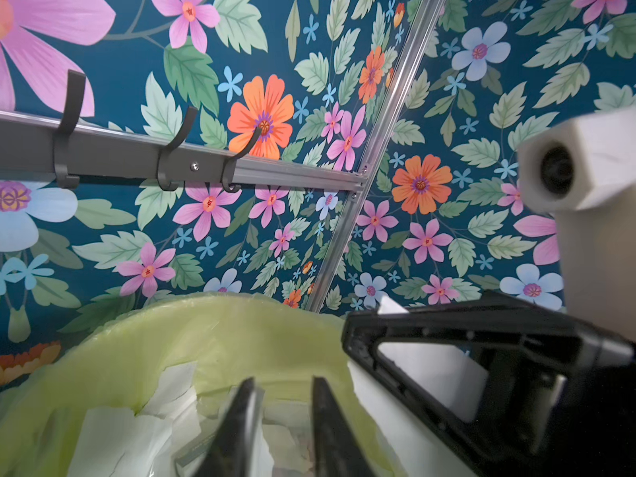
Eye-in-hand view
Query: I want to know how far the spot at pixel [290, 202] is from the camera. Give it in cm.
Result: ~50.0 cm
Query: Estimate the distance from the camera to the torn sheet at [426, 372]. Give it in cm.
Result: ~11.2 cm
Query: Need depth of the green liner at [207, 330] from the camera. Give it in cm.
Result: ~24.9 cm
Query: Depth estimate for the spot at pixel [380, 79], please. Give it in cm.
Result: ~56.3 cm
Query: Along the viewing direction, how far away is the spot at pixel [383, 341] in cm?
Result: ~11.4 cm
Query: The spot at pixel [538, 99]: less than 100 cm from camera?
Result: yep
Query: What's the camera depth reading for the spot at pixel [275, 223] in cm?
Result: ~48.9 cm
